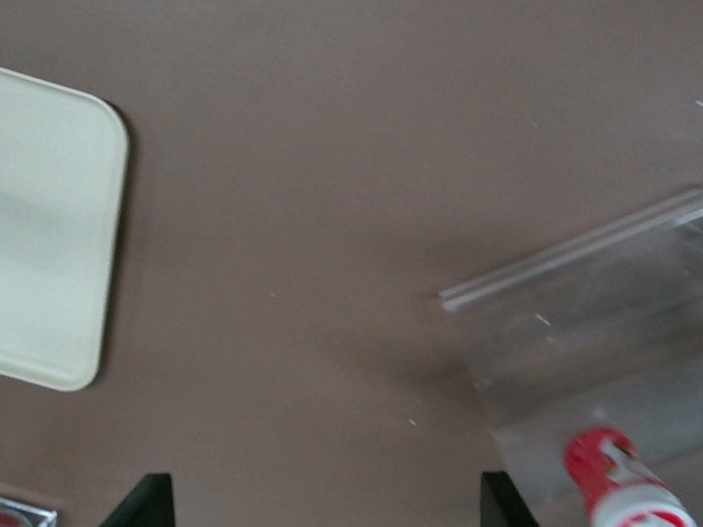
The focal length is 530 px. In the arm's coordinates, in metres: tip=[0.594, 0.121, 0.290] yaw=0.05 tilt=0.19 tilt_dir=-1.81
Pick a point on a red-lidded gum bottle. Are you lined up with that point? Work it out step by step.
Red-lidded gum bottle: at (630, 507)
Spot straight below the gripper: (370, 252)
Error right in the image ≈ 0.157 m
Error up in the image ≈ -0.116 m
Image right, in the arm's axes = (cos(yaw), sin(yaw)) = (cos(0.05), sin(0.05)) = (0.999, 0.050)
Image up, in the arm's axes = (-sin(yaw), cos(yaw)) = (-0.050, 0.999)
Move = error right * image right + error up * image up = 0.157 * (0.999, 0.050) + (-0.116) * (-0.050, 0.999) = (0.163, -0.108) m
New position = tip + move = (0.594, 0.121) + (0.163, -0.108) = (0.757, 0.013) m
Length of the move = sqrt(0.163^2 + (-0.108)^2) = 0.196 m
Lined up (within 0.02 m)? 0.196 >= 0.02, so no
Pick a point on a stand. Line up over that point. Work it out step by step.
Stand: at (630, 338)
Spot straight below the gripper: (370, 252)
Error right in the image ≈ 0.222 m
Error up in the image ≈ -0.078 m
Image right, in the arm's axes = (cos(yaw), sin(yaw)) = (cos(0.05), sin(0.05)) = (0.999, 0.050)
Image up, in the arm's axes = (-sin(yaw), cos(yaw)) = (-0.050, 0.999)
Move = error right * image right + error up * image up = 0.222 * (0.999, 0.050) + (-0.078) * (-0.050, 0.999) = (0.226, -0.067) m
New position = tip + move = (0.594, 0.121) + (0.226, -0.067) = (0.820, 0.054) m
Length of the move = sqrt(0.226^2 + (-0.067)^2) = 0.236 m
Lined up to begin with (within 0.02 m)? 0.236 >= 0.02, so no
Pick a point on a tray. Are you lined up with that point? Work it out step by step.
Tray: at (15, 242)
Spot straight below the gripper: (370, 252)
Error right in the image ≈ -0.307 m
Error up in the image ≈ 0.013 m
Image right, in the arm's axes = (cos(yaw), sin(yaw)) = (cos(0.05), sin(0.05)) = (0.999, 0.050)
Image up, in the arm's axes = (-sin(yaw), cos(yaw)) = (-0.050, 0.999)
Move = error right * image right + error up * image up = -0.307 * (0.999, 0.050) + 0.013 * (-0.050, 0.999) = (-0.307, -0.002) m
New position = tip + move = (0.594, 0.121) + (-0.307, -0.002) = (0.287, 0.119) m
Length of the move = sqrt((-0.307)^2 + (-0.002)^2) = 0.307 m
Lined up (within 0.02 m)? 0.307 >= 0.02, so no
